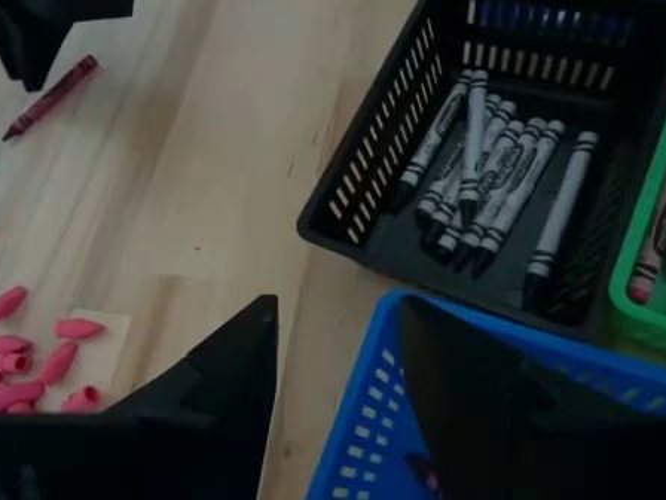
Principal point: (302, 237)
Operator: Measured from the gripper fingertips, where does the dark red crayon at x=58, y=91 sit? Use mm and the camera axes x right, y down, z forward, and give x, y, z.
Robot: -195, -130, 255
